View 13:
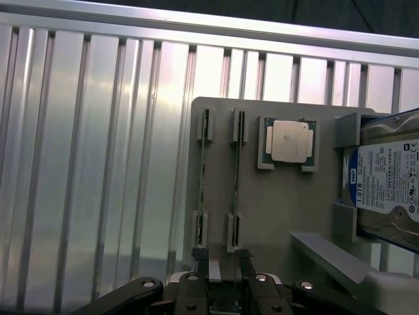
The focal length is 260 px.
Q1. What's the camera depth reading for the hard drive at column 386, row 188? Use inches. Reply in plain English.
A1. It's roughly 8.3 in from the lens.

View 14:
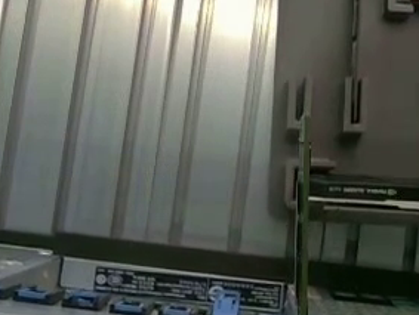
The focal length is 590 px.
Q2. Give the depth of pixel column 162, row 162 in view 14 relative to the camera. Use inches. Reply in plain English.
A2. Roughly 15.8 in.

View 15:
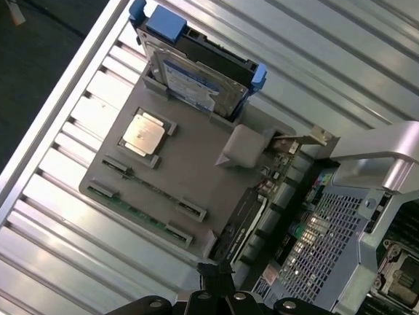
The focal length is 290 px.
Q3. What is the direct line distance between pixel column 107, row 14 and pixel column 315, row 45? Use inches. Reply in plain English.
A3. Approximately 11.2 in.

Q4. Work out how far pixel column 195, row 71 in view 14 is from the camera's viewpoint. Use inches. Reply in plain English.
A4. Somewhere near 15.9 in.

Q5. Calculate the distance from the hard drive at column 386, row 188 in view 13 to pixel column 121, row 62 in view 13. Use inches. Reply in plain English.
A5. Roughly 11.4 in in a straight line.

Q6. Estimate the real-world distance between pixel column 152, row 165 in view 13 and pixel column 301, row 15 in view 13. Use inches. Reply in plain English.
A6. Best guess: 48.6 in.

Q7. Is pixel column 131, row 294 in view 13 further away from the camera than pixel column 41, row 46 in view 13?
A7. no

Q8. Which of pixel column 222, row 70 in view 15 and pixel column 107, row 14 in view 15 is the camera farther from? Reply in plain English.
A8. Looks like pixel column 107, row 14 in view 15.

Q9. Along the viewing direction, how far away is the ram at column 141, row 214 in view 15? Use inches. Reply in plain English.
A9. Close to 14.1 in.

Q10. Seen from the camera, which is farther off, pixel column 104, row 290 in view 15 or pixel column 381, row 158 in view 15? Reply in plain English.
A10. That would be pixel column 104, row 290 in view 15.

